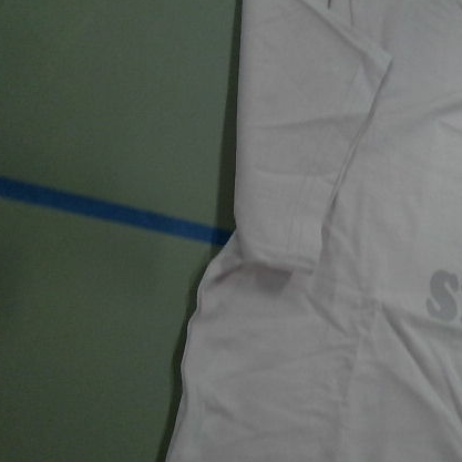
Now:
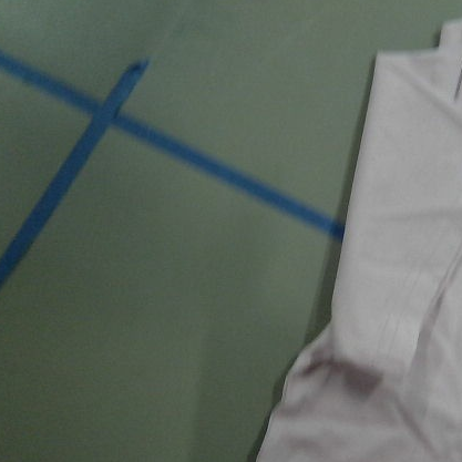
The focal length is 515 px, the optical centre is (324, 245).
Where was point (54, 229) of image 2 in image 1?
out of view
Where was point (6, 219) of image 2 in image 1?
out of view
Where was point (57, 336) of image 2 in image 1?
out of view
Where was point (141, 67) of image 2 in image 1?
out of view
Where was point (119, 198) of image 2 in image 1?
out of view
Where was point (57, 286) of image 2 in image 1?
out of view
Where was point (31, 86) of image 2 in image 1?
out of view
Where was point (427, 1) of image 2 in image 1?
out of view
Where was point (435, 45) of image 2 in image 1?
out of view
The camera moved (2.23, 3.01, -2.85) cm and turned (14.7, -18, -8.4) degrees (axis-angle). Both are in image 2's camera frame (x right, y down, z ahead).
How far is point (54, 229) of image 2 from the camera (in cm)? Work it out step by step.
Same point in image 1: out of view, so can't triangulate
Depth ≈ 29.3 cm
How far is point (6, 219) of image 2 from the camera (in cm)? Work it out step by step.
Same point in image 1: out of view, so can't triangulate
Depth ≈ 28.9 cm
